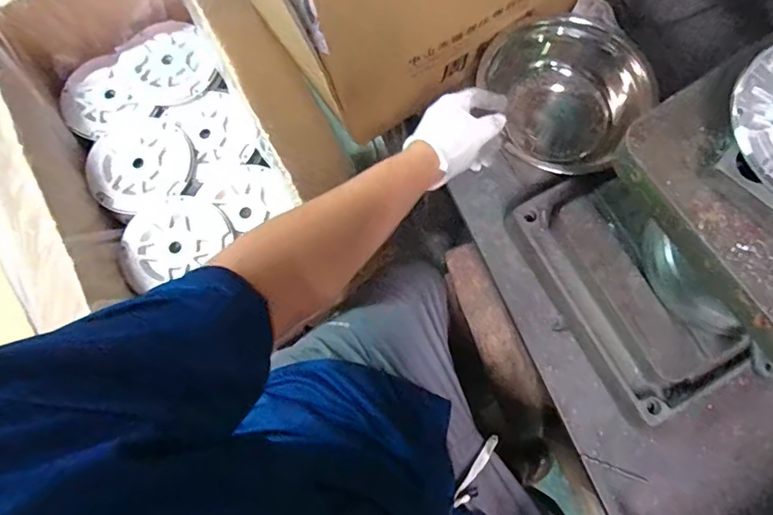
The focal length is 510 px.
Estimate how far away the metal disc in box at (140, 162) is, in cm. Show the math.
Endpoints: (88, 188), (190, 139)
Physical size ≈ 15.3 cm
Apparent size = √((190 - 88)² + (188 - 139)²) = 113 px
Distance = focal length × physical size / apparent size = 510 × 15.3 / 113 = 69.1 cm
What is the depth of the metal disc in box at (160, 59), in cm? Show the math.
Endpoints: (114, 66), (219, 66)
Physical size ≈ 15.4 cm
Apparent size = 219 - 114 = 105 px
Distance = focal length × physical size / apparent size = 510 × 15.4 / 105 = 74.8 cm
